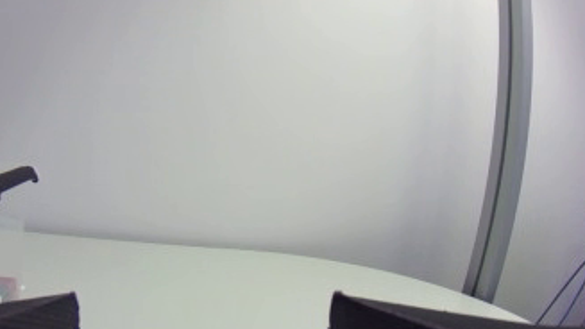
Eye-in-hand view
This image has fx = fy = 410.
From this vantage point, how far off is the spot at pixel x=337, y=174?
33.4 inches

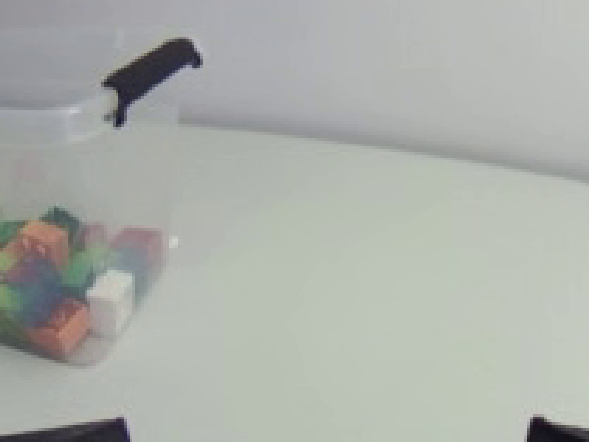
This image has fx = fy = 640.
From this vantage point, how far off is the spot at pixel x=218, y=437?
13.7 inches

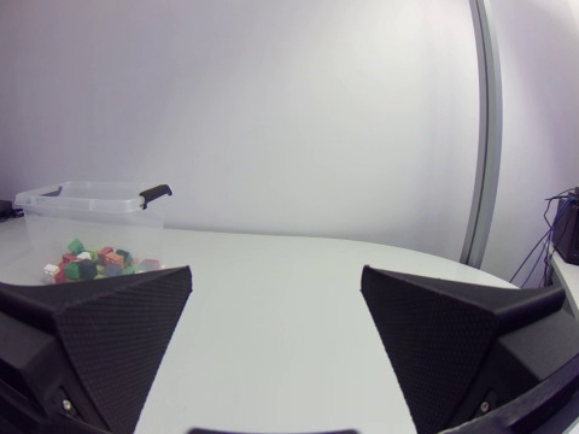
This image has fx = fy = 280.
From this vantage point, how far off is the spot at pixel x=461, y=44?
27.2 inches

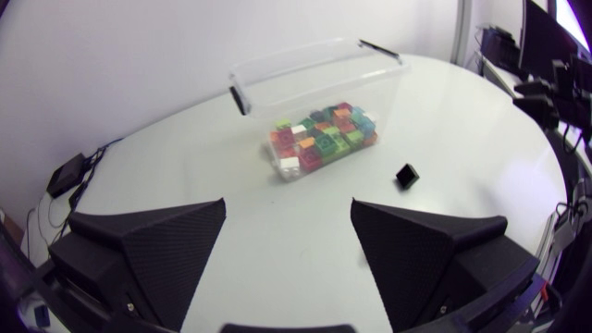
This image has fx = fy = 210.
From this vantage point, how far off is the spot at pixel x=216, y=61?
23.6 inches

